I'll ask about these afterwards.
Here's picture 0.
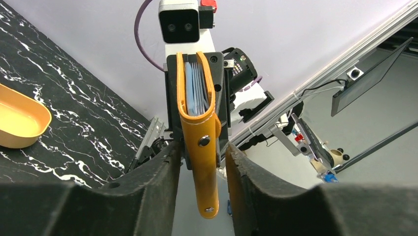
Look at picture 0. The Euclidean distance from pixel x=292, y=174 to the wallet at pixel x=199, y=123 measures 300.2 cm.
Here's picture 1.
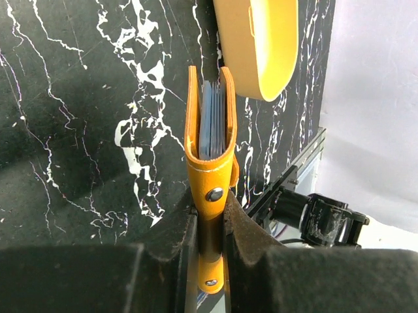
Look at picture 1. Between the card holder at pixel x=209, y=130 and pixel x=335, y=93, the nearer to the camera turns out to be the card holder at pixel x=209, y=130.
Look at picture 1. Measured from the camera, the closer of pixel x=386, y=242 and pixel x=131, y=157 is pixel x=131, y=157.
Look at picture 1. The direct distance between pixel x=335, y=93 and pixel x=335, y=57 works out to 7.9 cm.
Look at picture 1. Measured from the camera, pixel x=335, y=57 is 61.3 cm away.
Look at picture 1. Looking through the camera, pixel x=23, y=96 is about 15.3 cm away.
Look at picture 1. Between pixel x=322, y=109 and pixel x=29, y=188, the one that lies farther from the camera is pixel x=322, y=109.
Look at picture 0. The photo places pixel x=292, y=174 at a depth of 278.1 cm.
